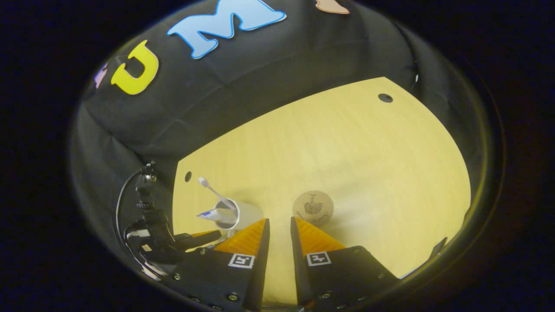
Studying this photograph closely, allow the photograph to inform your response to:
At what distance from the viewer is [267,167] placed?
36.7 cm

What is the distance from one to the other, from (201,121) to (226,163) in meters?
0.297

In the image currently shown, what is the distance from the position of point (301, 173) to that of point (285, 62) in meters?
0.412

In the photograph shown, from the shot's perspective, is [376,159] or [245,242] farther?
[376,159]

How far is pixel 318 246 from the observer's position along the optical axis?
86 millimetres

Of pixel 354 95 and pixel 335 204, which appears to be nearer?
pixel 335 204

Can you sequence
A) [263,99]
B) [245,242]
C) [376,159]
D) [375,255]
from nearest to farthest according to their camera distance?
[245,242] → [375,255] → [376,159] → [263,99]

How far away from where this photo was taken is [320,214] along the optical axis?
258mm

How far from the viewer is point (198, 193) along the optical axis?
450 mm

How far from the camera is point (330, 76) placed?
1.264ft

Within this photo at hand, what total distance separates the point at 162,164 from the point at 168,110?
460 millimetres

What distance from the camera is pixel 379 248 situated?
0.561 feet

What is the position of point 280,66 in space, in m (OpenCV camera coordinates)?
(0.024, -0.391, 0.360)

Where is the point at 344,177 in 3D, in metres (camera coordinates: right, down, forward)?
(0.147, 0.018, 0.268)

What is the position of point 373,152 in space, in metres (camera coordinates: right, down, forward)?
(0.221, -0.044, 0.259)

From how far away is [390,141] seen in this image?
0.245m

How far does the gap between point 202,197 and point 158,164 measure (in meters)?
0.579

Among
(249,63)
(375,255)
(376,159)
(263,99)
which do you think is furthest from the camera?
(263,99)

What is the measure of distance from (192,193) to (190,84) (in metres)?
0.472

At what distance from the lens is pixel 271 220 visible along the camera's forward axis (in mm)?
294

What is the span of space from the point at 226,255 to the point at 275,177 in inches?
10.78

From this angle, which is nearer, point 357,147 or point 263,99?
point 357,147

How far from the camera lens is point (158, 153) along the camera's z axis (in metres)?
0.683
